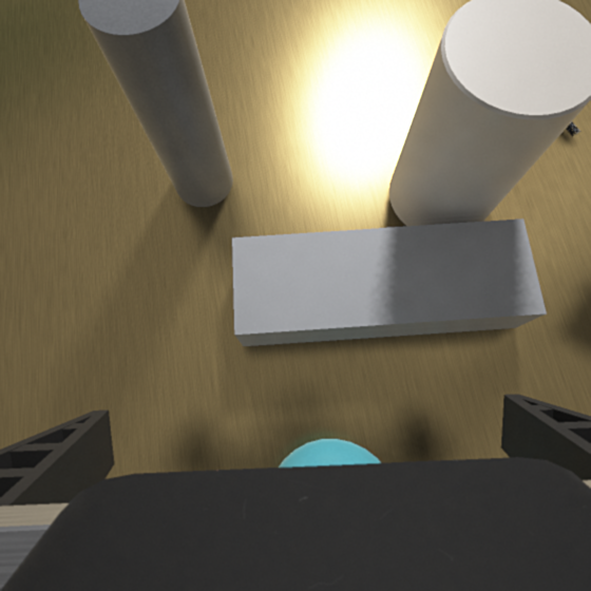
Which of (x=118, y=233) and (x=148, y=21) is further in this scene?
(x=118, y=233)

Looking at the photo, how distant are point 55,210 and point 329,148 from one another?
12.7 cm

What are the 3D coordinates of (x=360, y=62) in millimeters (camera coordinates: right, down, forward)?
(32, -116, 215)

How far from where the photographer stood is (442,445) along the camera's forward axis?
163 millimetres

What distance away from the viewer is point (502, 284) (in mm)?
157

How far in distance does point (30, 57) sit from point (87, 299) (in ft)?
0.446

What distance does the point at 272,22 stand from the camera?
22.4cm

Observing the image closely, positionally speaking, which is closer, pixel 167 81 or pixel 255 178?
pixel 167 81

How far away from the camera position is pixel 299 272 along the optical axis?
0.159m

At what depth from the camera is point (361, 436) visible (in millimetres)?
164

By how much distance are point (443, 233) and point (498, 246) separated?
0.020 metres

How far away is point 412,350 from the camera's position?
0.173 meters

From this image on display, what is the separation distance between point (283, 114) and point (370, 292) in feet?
0.344

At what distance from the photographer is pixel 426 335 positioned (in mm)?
175

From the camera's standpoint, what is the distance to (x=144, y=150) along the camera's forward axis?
0.202 metres

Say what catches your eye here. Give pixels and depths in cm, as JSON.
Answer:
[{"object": "block", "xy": [384, 282], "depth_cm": 15.7}, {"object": "cylinder", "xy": [165, 90], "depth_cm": 12.7}]

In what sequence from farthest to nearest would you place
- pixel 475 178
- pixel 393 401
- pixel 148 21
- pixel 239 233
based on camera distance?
pixel 239 233 → pixel 393 401 → pixel 475 178 → pixel 148 21

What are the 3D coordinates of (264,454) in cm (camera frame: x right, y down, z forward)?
(-1.2, 6.0, 16.3)
